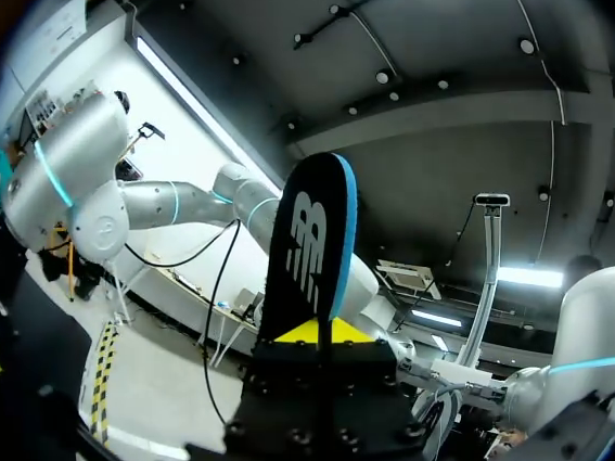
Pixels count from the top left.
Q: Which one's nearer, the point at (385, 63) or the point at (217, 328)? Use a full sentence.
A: The nearer to the camera, of the point at (385, 63) and the point at (217, 328), is the point at (385, 63).
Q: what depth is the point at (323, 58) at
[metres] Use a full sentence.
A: The range from the camera to the point at (323, 58) is 1.93 m.
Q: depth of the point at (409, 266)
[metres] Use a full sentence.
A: From the viewpoint of this photo, the point at (409, 266) is 3.25 m away.
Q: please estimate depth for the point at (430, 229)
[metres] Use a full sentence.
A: The z-distance from the camera to the point at (430, 229) is 3.07 m.
